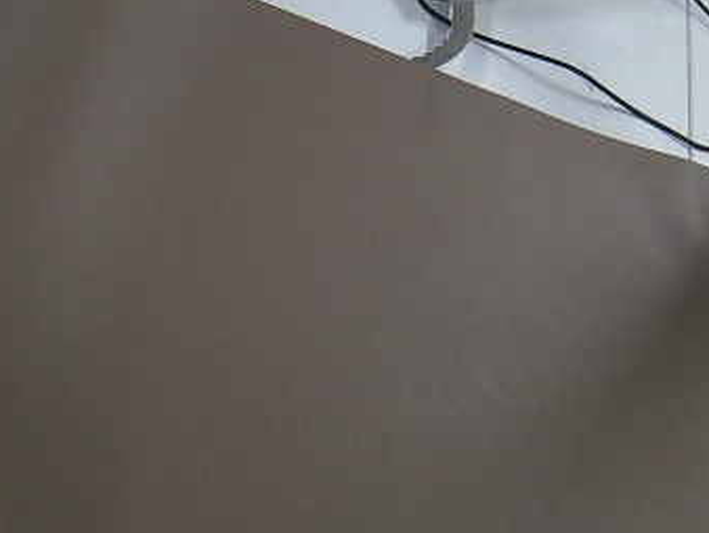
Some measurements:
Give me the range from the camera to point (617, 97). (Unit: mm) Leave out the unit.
675
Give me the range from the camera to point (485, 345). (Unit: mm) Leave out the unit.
387
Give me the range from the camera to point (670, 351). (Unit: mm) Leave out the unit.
419
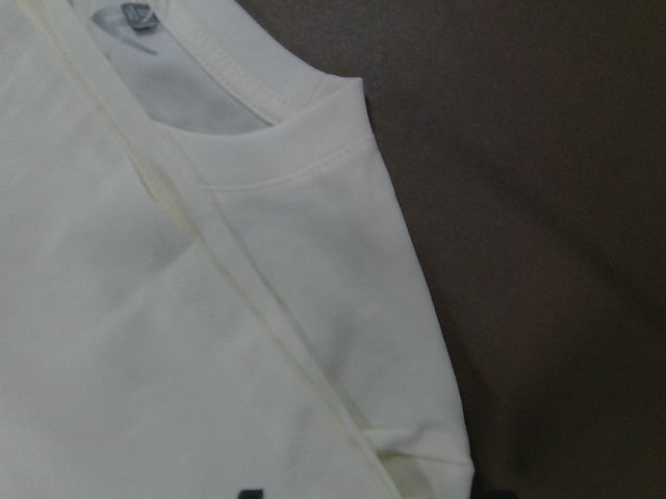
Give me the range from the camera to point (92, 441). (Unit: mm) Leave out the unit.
185
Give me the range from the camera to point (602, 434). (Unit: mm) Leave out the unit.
154
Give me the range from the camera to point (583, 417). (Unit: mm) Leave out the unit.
156
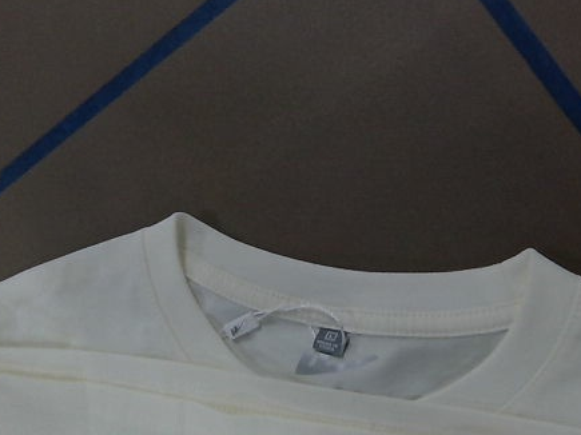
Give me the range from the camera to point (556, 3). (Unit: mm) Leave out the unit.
266
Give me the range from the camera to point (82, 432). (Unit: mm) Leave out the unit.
330
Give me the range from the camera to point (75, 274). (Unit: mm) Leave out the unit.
318
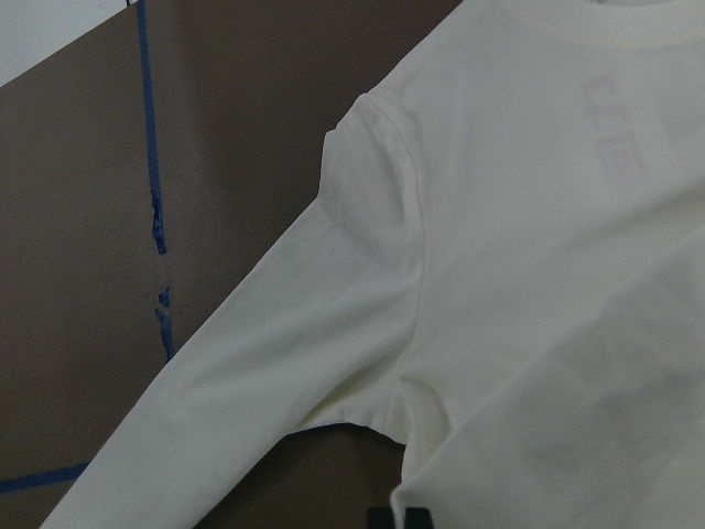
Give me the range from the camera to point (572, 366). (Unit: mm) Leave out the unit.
214
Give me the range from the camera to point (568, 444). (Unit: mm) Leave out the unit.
212
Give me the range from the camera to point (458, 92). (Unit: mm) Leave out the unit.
317
